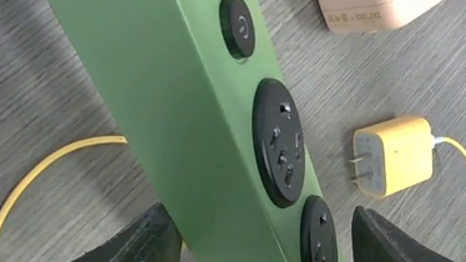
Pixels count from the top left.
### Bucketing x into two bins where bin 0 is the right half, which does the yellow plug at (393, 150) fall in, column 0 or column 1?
column 0

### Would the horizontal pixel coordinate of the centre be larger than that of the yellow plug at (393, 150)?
no

